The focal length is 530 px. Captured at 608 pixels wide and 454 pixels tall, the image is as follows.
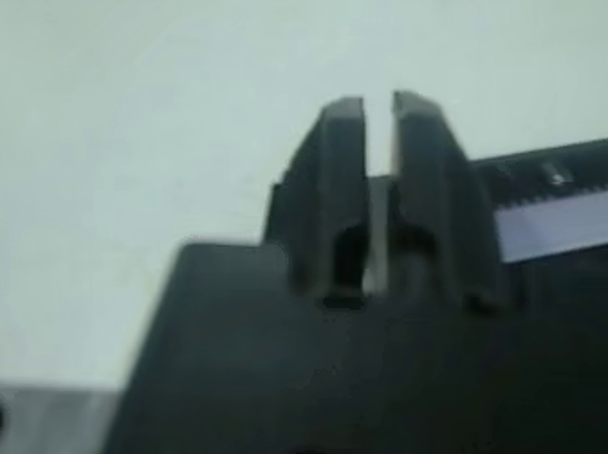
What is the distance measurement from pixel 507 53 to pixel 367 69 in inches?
2.05

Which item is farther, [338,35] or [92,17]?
[92,17]

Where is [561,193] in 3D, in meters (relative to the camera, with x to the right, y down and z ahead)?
(0.060, -0.007, 0.117)

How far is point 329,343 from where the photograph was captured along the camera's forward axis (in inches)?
2.02

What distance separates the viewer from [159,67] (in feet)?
0.734

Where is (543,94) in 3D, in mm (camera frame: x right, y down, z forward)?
(79, -43, 163)

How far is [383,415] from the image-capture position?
0.152 feet

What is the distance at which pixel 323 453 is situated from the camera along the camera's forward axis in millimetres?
45

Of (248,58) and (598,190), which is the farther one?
(248,58)

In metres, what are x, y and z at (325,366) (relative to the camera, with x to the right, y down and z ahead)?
(0.002, 0.012, 0.050)

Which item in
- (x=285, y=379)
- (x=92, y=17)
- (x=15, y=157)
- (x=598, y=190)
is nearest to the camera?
(x=285, y=379)

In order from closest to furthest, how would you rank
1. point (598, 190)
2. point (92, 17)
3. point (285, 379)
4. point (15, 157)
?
point (285, 379) → point (598, 190) → point (15, 157) → point (92, 17)

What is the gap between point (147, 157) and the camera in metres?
0.192

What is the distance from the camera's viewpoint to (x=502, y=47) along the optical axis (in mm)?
181

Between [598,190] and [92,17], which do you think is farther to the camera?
[92,17]

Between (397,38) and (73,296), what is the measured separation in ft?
0.462

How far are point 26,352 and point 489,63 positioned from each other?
16.6 centimetres

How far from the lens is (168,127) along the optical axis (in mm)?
199

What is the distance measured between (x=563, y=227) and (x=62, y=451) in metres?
0.099

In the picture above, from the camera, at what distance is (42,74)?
0.791 ft

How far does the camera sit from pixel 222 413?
0.048 meters

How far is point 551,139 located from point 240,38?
0.447 feet

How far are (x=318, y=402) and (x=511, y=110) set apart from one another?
0.466ft
